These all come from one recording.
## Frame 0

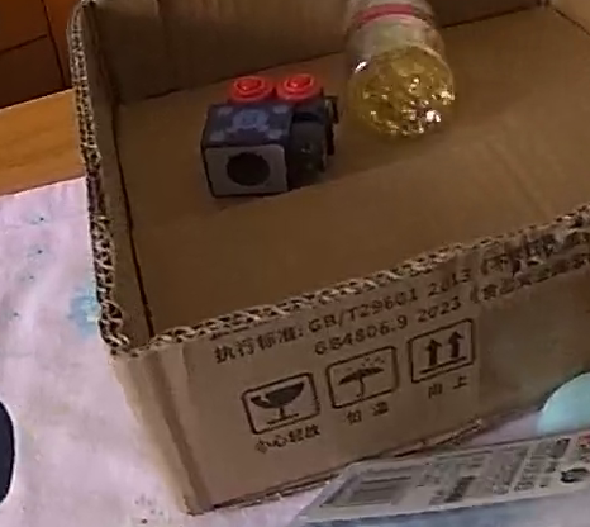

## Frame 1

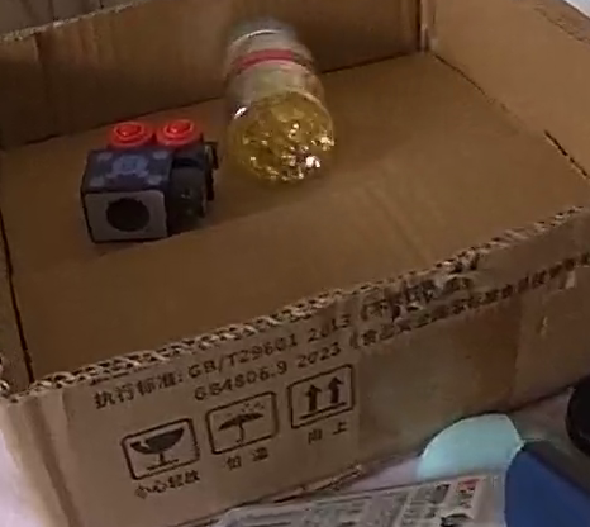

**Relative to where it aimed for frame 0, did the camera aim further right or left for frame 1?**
right

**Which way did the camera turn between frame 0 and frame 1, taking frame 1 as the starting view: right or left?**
left

